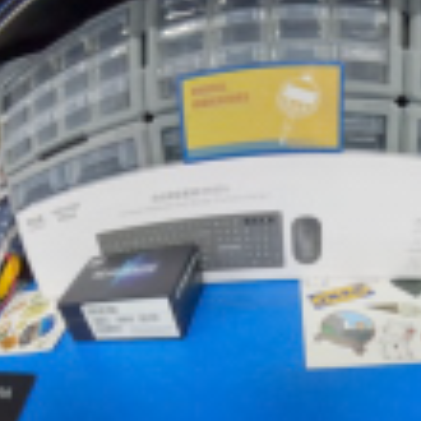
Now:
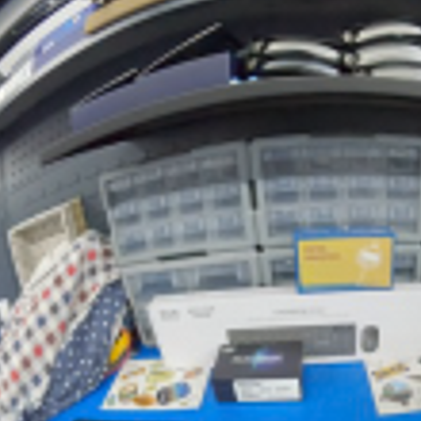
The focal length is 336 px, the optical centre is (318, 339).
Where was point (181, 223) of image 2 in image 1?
[64, 107]
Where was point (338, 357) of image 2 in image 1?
[257, 272]
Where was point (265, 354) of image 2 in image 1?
[137, 264]
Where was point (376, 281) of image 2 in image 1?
[314, 137]
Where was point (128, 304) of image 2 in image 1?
[14, 223]
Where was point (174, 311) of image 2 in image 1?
[40, 218]
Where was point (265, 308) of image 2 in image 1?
[141, 192]
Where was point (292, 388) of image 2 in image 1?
[163, 316]
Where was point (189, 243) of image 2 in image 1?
[70, 129]
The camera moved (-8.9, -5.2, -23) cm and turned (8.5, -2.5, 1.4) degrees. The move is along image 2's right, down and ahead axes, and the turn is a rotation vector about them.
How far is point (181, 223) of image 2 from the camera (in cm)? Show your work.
Same point in image 1: (64, 107)
Lens distortion: too large to triangulate
Depth ≈ 52.7 cm
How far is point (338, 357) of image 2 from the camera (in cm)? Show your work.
Same point in image 1: (257, 272)
Lens distortion: small
With the camera's turn undone = (257, 272) rotated by (-8.5, 2.5, -1.4) degrees = (272, 324)
Shift in x = 272 - 338 = -66 px
Pixels from centre = 272 - 318 = -46 px
Depth = (focal length · move right - pixels from centre · move ahead) / shift = (336 · (-8.9) - (-46) · (-23)) / (-66) = (-2990.4 - 1058) / (-66) = -4048.4 / (-66) = 61.3 cm
